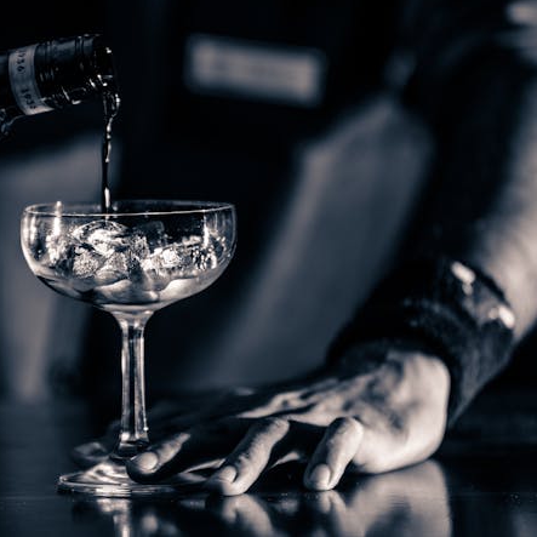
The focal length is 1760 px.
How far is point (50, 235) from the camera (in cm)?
79.4
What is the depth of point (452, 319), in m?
0.920
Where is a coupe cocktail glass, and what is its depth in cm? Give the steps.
Position in the image: (132, 292)
Edge pixels: (120, 496), (132, 200)
Apparent size = sqrt((132 - 120)^2 + (496 - 200)^2) = 296 px
True size: about 13.3 cm
Distance = focal length * true size / apparent size = 1760 * 13.3 / 296 = 79.1 cm
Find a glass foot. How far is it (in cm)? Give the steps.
Position in the image: (123, 483)
Edge pixels: (57, 480), (199, 485)
Apparent size = sqrt((199 - 57)^2 + (485 - 480)^2) = 142 px
True size: about 6.4 cm
Distance = focal length * true size / apparent size = 1760 * 6.4 / 142 = 79.3 cm
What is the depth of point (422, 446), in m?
0.849
